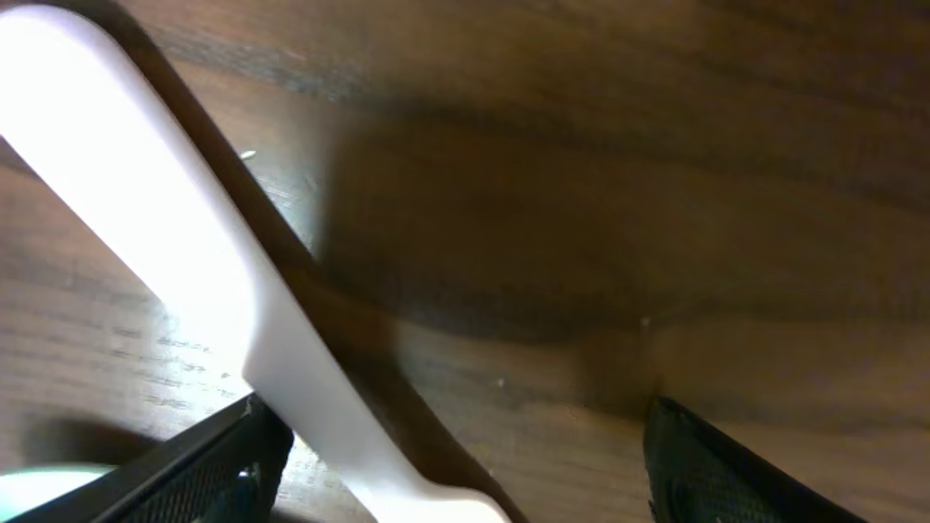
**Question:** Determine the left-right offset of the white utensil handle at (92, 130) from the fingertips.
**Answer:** 58 millimeters to the left

